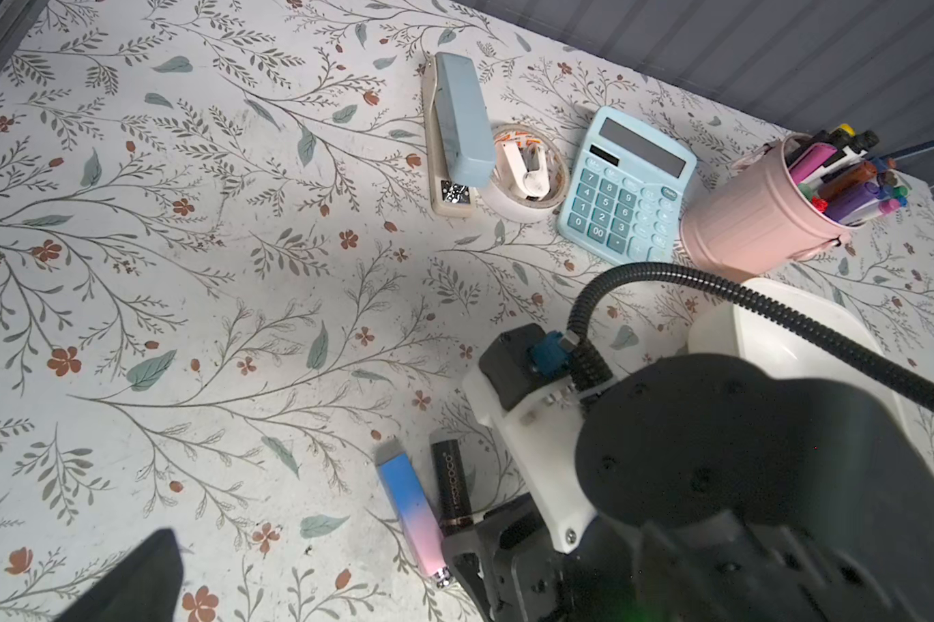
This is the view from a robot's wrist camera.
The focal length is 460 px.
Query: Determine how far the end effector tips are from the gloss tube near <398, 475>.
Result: My estimate: 21 cm.
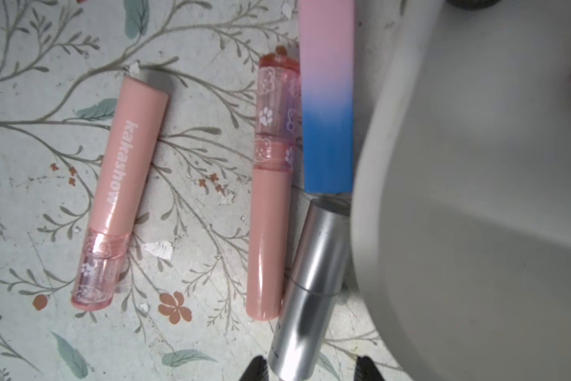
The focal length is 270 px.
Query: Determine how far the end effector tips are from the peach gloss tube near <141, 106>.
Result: My estimate: 12 cm.
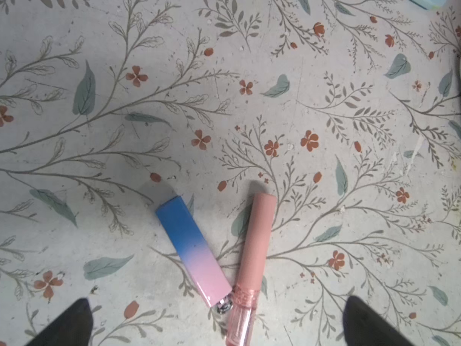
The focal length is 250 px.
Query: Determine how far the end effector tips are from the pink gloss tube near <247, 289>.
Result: My estimate: 9 cm.
